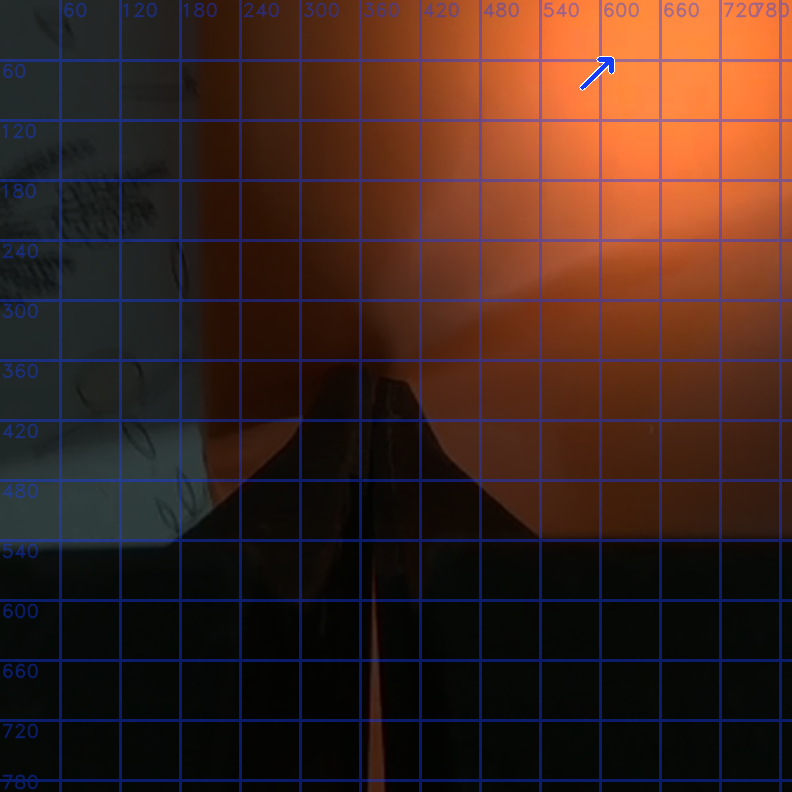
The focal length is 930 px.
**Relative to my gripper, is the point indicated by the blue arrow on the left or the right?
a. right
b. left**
a

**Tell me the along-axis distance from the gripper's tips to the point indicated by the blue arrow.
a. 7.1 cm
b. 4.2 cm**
b

